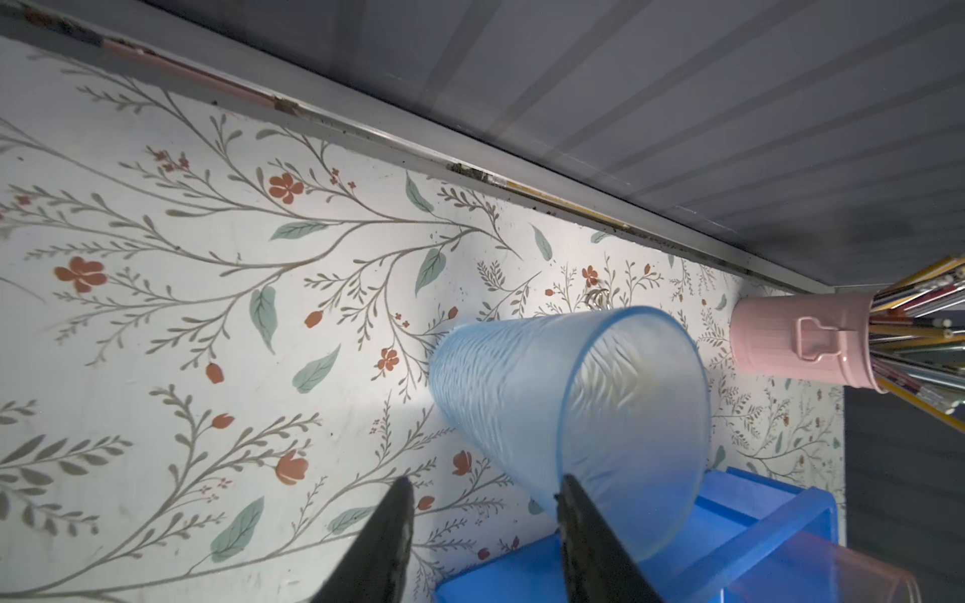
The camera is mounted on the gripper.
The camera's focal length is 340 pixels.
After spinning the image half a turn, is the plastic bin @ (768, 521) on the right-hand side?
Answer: no
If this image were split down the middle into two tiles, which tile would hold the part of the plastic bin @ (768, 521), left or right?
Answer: right
